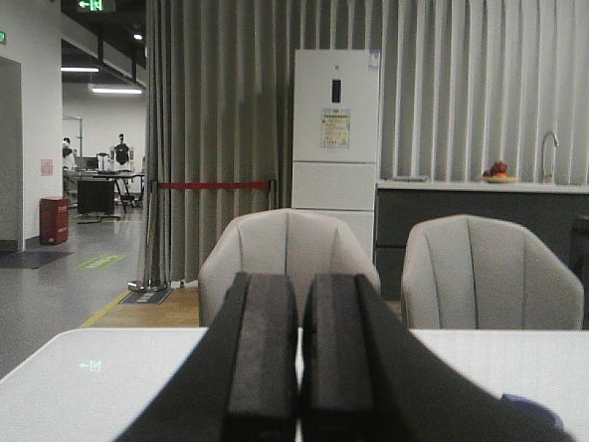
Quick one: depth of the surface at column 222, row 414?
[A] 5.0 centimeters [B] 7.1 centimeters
[B]
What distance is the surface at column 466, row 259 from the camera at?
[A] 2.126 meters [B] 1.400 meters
[B]
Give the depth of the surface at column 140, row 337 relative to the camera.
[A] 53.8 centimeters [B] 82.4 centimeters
[B]
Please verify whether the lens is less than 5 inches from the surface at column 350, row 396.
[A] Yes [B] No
[A]
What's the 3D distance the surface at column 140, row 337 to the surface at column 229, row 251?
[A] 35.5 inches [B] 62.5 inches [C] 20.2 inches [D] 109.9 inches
[C]
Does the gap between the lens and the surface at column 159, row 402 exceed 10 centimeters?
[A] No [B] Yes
[A]
